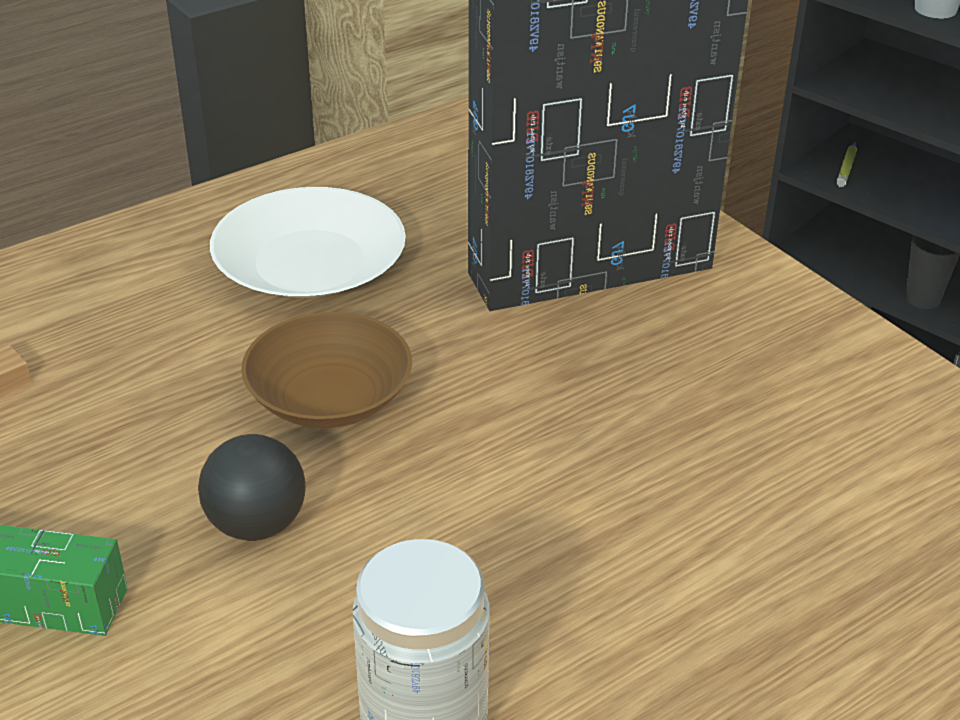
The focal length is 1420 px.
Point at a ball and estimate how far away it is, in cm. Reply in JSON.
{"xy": [251, 487], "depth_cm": 85.8}
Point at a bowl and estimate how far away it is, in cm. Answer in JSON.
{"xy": [327, 368], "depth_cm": 103.0}
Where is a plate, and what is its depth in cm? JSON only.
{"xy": [307, 241], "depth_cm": 115.7}
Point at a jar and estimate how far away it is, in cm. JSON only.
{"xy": [422, 634], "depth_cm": 70.4}
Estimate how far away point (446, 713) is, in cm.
74.3
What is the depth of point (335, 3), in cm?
219.7
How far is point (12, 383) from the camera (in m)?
1.01
